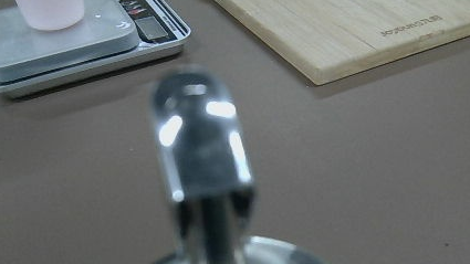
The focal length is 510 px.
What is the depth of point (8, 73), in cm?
46.0
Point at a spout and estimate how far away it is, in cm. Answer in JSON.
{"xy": [195, 122], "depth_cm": 11.3}
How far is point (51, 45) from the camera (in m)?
0.478
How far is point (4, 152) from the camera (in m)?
0.423
